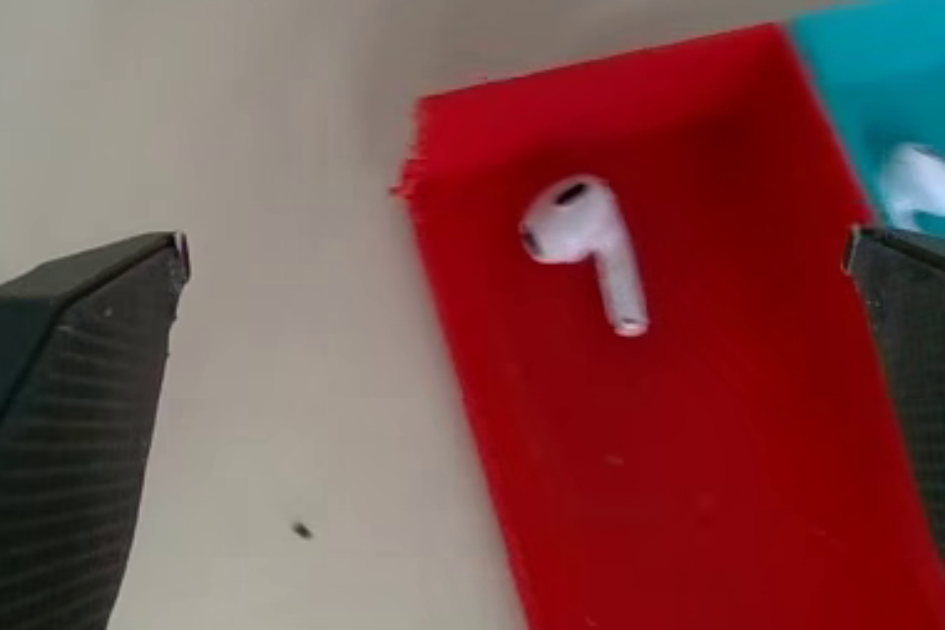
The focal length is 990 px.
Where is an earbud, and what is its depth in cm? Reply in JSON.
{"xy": [573, 222], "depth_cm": 23.5}
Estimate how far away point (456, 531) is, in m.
0.22
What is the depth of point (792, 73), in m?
0.23
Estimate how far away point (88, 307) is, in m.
0.08
